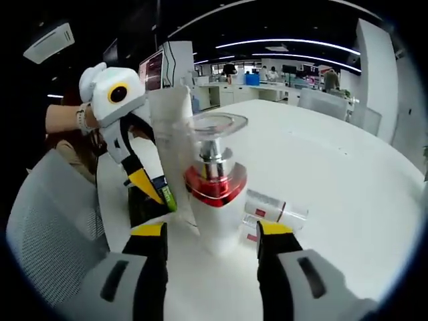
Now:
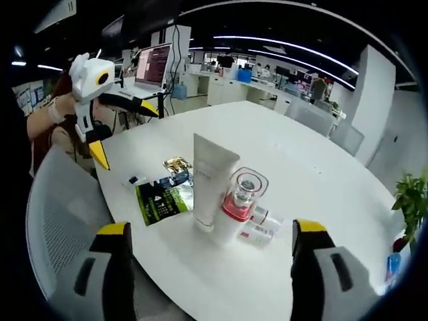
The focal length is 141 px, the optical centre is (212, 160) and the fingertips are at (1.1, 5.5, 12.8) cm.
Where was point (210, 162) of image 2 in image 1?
[163, 117]
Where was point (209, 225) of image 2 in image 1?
[196, 224]
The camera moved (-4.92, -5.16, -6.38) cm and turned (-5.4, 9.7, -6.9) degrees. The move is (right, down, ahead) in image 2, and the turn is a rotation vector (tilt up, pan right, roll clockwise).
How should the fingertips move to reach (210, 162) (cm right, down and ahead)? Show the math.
Match in image 1: (163, 117)
Lens distortion: small
With the camera's turn undone = (163, 117) rotated by (5.4, -9.7, 6.9) degrees = (139, 90)
Disparity in y = 90 − 162 = -72 px
Pixels from centre = 90 − 160 = -70 px
Depth = (focal length × move down − pixels from centre × move ahead) / disparity = (141 × (-5.16) − (-70) × (-6.38)) / (-72) = (-727.56 − 446.6) / (-72) = -1174.16 / (-72) = 16.3 cm
Right of the camera = (x − centre x) × depth / focal length = (210 − 212) × 16.3 / 141 = -0.2 cm
Down from the camera = (y − centre y) × depth / focal length = (162 − 160) × 16.3 / 141 = 0.2 cm
Offset = (right, down, depth) − fingertips = (-0.2, 0.2, 16.3) − (1.1, 5.5, 12.8) = (-1.3, -5.3, 3.5) cm
Between the fingers? no
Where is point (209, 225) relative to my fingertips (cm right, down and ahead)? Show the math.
Match in image 1: (196, 224)
Lens distortion: small
With the camera's turn undone = (196, 224) rotated by (5.4, -9.7, 6.9) degrees = (165, 207)
Disparity in x = 165 − 209 = -44 px
Pixels from centre = 165 − 212 = -47 px
Depth = (focal length × move right − pixels from centre × move ahead) / disparity = (141 × (-4.92) − (-47) × (-6.38)) / (-44) = (-693.72 − 299.86) / (-44) = -993.58 / (-44) = 22.6 cm
Right of the camera ≈ -0.5 cm
Down from the camera ≈ 11.2 cm
Offset = (right, down, depth) − fingertips = (-0.5, 11.2, 22.6) − (1.1, 5.5, 12.8) = (-1.6, 5.7, 9.8) cm
Between the fingers? no
